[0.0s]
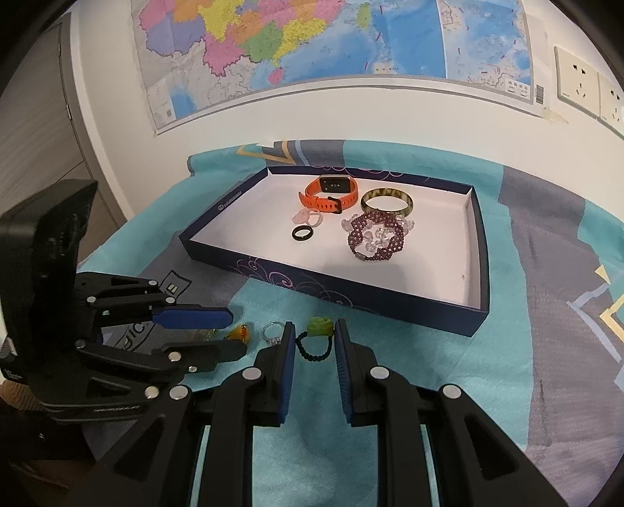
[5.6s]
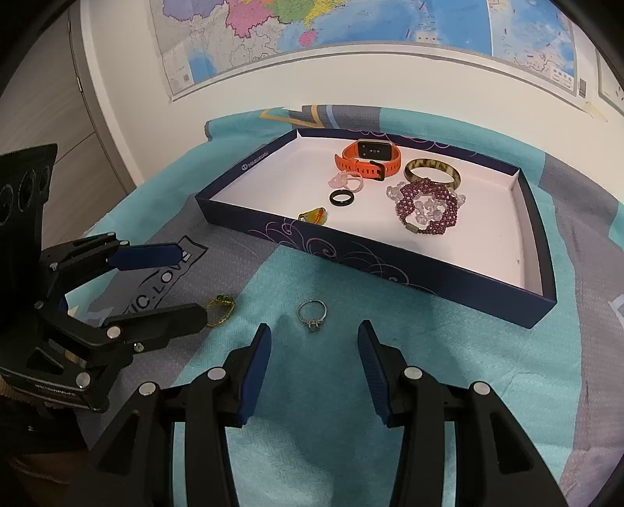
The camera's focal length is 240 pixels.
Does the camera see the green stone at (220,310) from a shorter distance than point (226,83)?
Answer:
yes
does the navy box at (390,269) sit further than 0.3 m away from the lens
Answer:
no
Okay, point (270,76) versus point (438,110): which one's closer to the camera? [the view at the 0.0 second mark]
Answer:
The nearer one is point (438,110).
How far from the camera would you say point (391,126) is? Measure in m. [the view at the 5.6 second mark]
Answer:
Maybe 0.291 m.
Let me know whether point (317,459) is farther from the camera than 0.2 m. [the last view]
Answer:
no
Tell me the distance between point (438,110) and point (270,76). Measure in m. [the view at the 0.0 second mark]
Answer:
0.288 m or so.
